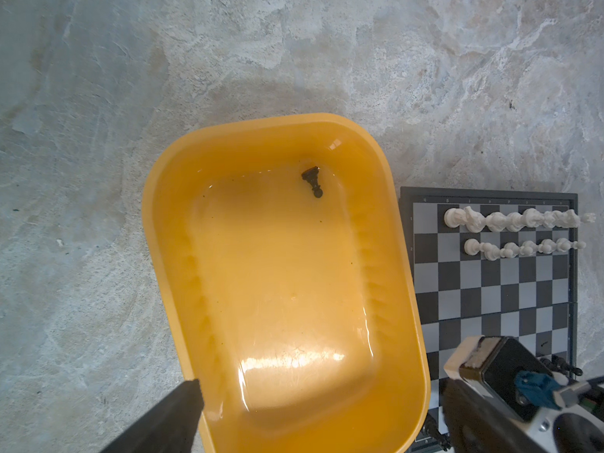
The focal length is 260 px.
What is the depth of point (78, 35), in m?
0.189
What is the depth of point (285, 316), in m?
0.235
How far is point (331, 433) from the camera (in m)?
0.224
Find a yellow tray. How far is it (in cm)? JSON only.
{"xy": [157, 222], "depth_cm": 14.9}
